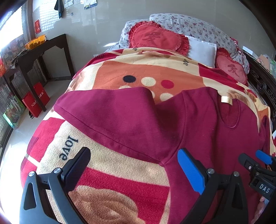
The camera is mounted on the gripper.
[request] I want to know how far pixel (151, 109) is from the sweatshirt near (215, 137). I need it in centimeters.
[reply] About 16cm
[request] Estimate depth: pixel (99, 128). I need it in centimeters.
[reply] About 19cm
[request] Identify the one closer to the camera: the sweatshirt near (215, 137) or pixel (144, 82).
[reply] The sweatshirt near (215, 137)
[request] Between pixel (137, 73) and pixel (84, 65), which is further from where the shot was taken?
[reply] Pixel (84, 65)
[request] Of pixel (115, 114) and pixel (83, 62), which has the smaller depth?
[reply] Pixel (115, 114)
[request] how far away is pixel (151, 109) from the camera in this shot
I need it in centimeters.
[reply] About 18cm
